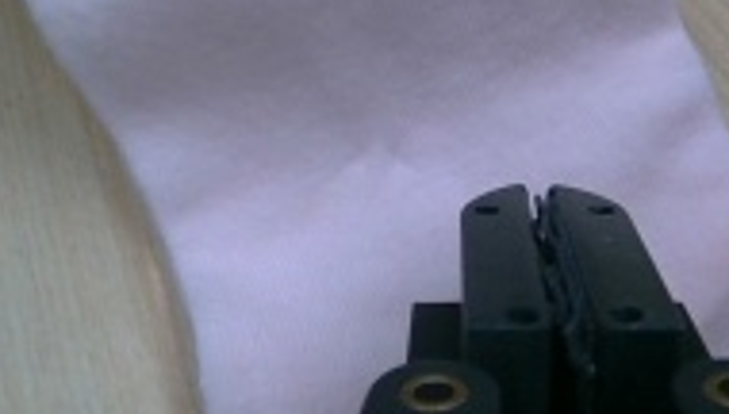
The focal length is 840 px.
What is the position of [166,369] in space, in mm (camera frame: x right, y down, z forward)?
(-26, 22, 115)

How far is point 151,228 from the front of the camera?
0.413 ft

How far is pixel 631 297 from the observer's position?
68mm

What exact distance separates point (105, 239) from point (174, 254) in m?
0.011

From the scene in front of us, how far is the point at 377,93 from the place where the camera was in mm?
117

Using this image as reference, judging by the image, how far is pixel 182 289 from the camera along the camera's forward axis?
121 millimetres

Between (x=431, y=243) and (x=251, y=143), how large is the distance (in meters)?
0.029

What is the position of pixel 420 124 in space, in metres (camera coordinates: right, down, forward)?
(0.008, -0.011, 0.115)

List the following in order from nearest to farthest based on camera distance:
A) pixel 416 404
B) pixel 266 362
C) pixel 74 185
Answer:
pixel 416 404
pixel 266 362
pixel 74 185

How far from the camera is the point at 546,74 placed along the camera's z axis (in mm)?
116

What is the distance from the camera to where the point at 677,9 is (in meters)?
0.130

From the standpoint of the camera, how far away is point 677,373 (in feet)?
0.206

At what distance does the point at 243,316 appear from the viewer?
0.358 ft

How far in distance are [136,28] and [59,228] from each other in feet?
0.102

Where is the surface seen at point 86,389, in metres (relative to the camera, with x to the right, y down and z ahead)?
(-0.036, 0.024, 0.115)

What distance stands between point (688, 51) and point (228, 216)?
0.076 m

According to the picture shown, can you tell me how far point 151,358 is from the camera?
0.116m

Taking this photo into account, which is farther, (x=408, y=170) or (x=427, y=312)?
(x=408, y=170)

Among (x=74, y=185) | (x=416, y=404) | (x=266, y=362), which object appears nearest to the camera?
(x=416, y=404)

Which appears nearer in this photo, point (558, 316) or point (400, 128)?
point (558, 316)

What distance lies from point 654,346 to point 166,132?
8.4cm
